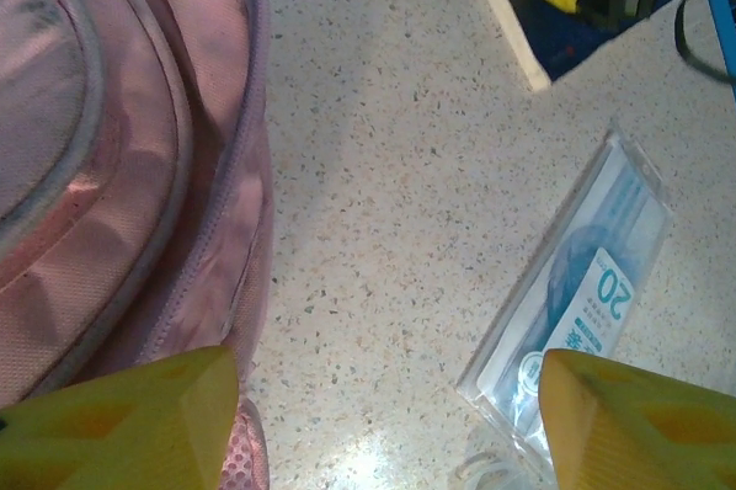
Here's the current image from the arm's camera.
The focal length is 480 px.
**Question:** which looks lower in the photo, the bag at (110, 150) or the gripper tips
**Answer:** the gripper tips

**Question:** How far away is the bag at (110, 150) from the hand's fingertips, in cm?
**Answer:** 9

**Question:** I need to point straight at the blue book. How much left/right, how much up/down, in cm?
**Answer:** right: 12, up: 2

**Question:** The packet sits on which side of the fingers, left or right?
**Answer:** right

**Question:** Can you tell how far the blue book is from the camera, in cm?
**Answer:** 33

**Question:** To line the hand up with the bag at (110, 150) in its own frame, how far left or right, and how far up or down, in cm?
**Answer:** left: 7, up: 3

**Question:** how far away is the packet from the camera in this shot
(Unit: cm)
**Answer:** 30

